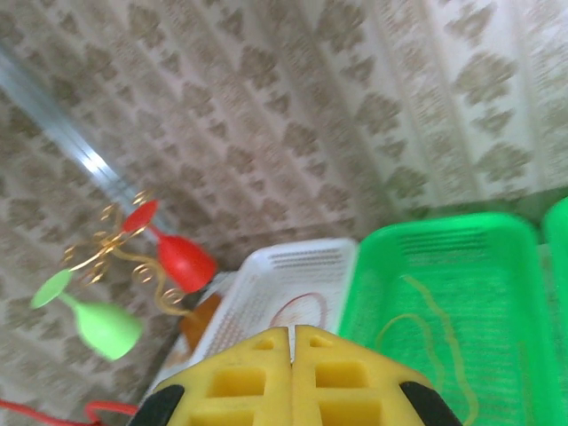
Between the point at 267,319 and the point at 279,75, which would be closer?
the point at 279,75

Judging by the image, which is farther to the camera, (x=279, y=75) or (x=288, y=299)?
(x=288, y=299)

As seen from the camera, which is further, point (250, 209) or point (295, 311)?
point (250, 209)

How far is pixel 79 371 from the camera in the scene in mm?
725

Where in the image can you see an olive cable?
(445, 329)

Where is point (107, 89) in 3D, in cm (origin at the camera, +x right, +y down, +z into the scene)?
(-34.4, -23.8, 66.1)

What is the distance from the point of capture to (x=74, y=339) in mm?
729

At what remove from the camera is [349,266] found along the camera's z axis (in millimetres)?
582

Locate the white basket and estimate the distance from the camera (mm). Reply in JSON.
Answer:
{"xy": [266, 275], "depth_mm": 758}

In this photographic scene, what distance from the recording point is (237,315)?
68.5 centimetres

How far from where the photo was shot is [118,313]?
62.0cm

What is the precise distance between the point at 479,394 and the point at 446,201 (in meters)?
0.289

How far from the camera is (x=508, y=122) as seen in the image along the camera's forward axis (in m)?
0.460

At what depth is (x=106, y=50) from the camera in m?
0.599

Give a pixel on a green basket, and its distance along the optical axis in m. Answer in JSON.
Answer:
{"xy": [497, 240], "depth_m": 0.521}

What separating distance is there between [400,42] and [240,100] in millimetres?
267

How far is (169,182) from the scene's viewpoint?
2.613ft

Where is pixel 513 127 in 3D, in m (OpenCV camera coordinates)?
(0.306, -0.115, 0.462)

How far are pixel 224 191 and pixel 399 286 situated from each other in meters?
0.406

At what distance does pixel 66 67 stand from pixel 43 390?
0.628m
